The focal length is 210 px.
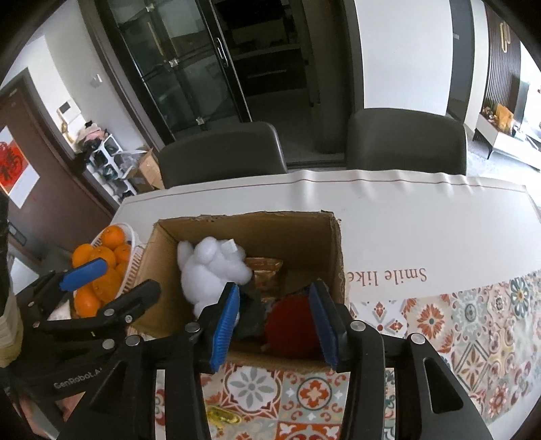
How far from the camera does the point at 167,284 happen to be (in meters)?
0.26

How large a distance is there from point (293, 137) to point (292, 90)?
4.422 feet

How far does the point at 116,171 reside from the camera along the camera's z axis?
1301 mm

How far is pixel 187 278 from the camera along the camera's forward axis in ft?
0.76

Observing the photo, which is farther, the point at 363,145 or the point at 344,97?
the point at 344,97

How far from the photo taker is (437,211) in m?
0.33

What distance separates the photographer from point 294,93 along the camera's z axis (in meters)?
2.46

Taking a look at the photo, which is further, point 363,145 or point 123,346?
point 363,145

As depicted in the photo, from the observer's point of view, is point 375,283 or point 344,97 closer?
point 375,283

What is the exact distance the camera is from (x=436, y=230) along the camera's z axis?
0.31 meters

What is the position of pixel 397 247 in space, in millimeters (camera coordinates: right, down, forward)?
(213, 24, 313)

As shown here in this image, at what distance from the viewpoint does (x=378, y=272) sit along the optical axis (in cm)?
29.9

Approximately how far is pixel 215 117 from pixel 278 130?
840mm

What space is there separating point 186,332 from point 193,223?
7.35 inches

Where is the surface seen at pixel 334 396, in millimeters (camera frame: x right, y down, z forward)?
(83, 224, 213)

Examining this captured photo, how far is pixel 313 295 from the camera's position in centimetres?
11.0

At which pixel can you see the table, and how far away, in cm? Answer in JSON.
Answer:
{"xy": [422, 216], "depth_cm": 33.0}

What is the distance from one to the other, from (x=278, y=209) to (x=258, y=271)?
0.549ft
